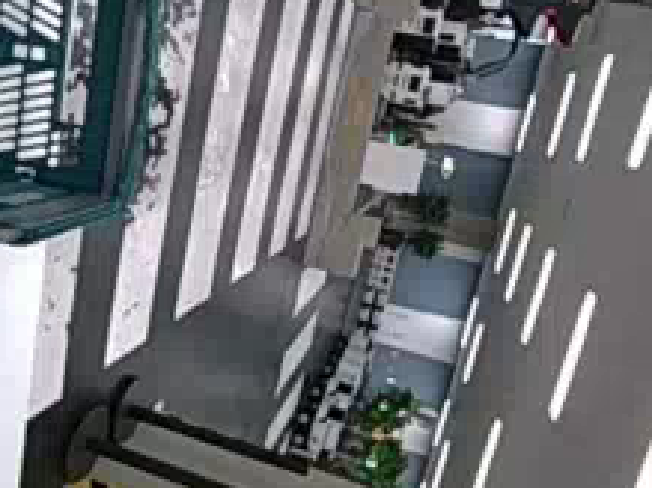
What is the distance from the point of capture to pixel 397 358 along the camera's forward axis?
15125 millimetres

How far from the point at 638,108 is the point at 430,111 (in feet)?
13.111

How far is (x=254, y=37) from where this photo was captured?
3.442 metres

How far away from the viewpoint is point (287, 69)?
428.9cm

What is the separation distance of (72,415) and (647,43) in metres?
6.458

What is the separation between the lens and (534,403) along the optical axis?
23.937 ft

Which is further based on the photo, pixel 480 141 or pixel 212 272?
pixel 480 141

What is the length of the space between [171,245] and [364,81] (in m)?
4.673

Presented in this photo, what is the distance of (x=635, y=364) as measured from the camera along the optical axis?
15.884ft

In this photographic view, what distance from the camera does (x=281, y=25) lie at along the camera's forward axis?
12.738ft

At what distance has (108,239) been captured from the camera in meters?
2.359

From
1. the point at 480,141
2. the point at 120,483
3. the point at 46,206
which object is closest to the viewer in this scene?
the point at 46,206

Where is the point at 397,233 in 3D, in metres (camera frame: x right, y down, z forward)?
(1.513, -0.235, 14.902)

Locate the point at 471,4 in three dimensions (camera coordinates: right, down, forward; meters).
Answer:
(2.007, -3.398, 9.581)

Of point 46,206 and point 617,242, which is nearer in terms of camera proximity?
point 46,206

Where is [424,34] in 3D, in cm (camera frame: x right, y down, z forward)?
(125.4, -278.5, 887.1)

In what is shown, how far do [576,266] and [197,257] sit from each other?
4.969 metres

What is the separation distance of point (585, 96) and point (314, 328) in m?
4.673

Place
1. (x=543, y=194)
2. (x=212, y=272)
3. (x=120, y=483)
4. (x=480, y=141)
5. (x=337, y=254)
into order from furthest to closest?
(x=480, y=141) → (x=543, y=194) → (x=337, y=254) → (x=212, y=272) → (x=120, y=483)

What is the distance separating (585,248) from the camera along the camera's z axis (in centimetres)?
704.3

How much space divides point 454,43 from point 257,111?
6380mm

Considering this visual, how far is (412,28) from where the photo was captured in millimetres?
8820

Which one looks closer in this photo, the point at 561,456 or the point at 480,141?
the point at 561,456
